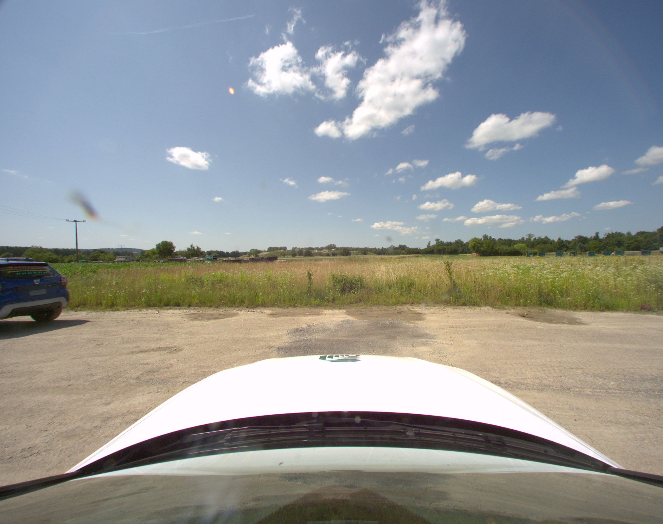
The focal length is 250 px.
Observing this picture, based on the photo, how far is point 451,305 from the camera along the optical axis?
25.1 feet

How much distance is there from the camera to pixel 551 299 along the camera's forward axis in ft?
24.1

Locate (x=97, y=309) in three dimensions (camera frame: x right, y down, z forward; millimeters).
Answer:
(-7763, 1588, 8075)

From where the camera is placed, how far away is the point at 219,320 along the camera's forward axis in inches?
249

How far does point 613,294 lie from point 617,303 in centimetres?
79

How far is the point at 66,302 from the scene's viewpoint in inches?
253

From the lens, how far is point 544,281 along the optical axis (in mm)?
8139

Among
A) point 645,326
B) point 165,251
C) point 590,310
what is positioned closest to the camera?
point 645,326

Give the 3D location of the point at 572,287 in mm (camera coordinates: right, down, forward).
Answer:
(7607, 863, 7994)

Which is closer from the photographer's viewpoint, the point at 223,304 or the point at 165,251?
the point at 223,304

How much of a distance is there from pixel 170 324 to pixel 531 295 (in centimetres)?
1048

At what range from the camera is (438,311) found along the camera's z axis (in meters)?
6.92

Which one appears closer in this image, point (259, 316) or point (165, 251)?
point (259, 316)

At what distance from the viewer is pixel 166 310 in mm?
7829

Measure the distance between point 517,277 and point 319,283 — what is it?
25.7ft

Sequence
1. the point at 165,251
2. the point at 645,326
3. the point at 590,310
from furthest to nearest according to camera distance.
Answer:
the point at 165,251, the point at 590,310, the point at 645,326

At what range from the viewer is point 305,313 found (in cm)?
723

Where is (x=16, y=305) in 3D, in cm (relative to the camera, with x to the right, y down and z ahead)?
(-701, 98, 544)

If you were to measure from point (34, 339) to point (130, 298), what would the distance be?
4060 mm

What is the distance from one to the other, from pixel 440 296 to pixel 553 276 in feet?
16.4

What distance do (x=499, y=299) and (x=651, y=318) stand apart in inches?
119

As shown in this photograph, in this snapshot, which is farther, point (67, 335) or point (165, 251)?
point (165, 251)

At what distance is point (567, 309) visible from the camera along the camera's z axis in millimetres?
6852
